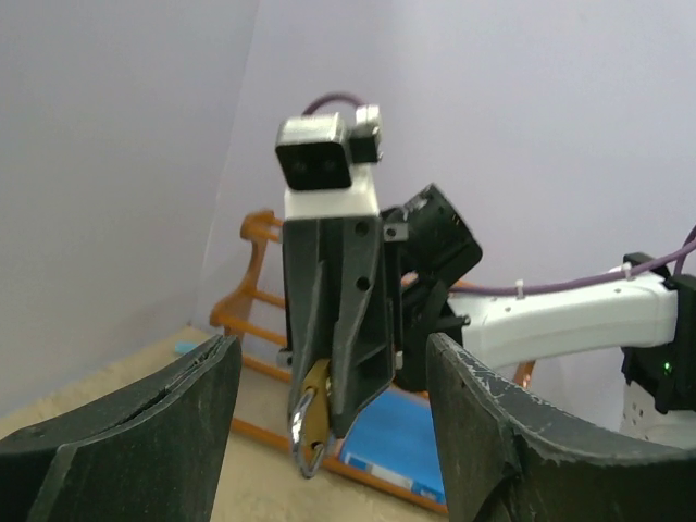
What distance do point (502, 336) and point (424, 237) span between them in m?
0.110

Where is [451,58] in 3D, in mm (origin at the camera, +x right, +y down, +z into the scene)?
(170, -331, 762)

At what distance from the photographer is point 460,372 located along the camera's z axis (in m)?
0.106

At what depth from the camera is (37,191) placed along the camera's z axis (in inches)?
22.13

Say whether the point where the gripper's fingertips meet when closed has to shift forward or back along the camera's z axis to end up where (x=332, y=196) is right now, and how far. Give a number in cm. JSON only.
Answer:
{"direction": "forward", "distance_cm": 14.2}

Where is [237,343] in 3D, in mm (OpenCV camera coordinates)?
(-34, 26, 146)

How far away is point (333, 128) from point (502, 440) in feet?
0.736

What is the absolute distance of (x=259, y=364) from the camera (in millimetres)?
862

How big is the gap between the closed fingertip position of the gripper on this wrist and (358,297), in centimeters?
9.9

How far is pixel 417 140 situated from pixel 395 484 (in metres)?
0.545

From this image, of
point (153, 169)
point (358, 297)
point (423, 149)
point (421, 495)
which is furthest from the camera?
point (423, 149)

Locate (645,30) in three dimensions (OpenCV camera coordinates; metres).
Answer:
(0.442, -0.341, 0.682)

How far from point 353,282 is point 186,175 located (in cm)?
65.0

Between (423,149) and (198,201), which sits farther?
(198,201)

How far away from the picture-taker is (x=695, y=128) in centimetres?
68.7

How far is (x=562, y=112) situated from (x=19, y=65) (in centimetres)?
72.5

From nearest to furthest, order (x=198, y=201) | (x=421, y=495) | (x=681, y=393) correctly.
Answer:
(x=681, y=393) → (x=421, y=495) → (x=198, y=201)

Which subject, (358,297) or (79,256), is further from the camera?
(79,256)

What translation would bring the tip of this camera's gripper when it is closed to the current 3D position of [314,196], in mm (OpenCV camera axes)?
(-15, -66, 143)

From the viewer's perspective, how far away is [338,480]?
0.673 m

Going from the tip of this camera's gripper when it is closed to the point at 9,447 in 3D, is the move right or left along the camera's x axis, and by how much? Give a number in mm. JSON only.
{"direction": "left", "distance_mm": 39}

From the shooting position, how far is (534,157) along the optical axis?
29.69 inches

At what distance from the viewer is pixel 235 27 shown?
0.800m

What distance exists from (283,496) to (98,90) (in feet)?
1.885

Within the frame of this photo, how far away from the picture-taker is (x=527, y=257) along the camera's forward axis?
0.784 metres

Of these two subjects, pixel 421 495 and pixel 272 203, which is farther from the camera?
pixel 272 203

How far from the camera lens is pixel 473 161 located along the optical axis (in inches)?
30.77
